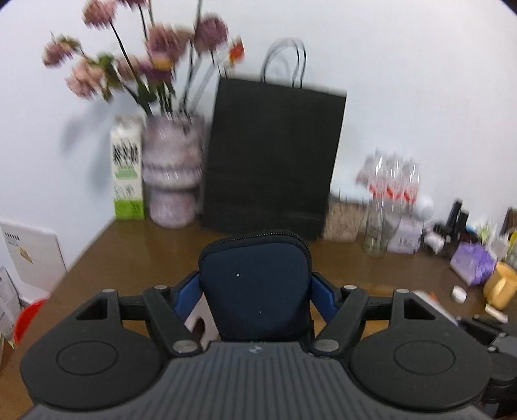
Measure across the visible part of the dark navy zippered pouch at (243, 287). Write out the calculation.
Physical span ~ 6.2 cm
Opposite edges: (200, 288), (310, 286)
Apparent span = sqrt((310 - 200)**2 + (288 - 286)**2) = 110 px
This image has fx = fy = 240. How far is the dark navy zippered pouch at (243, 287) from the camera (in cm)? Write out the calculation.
Distance from the camera = focal length * physical span / apparent span = 240 * 6.2 / 110 = 13.5 cm
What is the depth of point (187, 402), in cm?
3.8
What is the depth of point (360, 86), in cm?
50.9
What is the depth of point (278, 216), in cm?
51.7
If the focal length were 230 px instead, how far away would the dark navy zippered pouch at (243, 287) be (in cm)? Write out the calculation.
Distance from the camera = focal length * physical span / apparent span = 230 * 6.2 / 110 = 13.0 cm
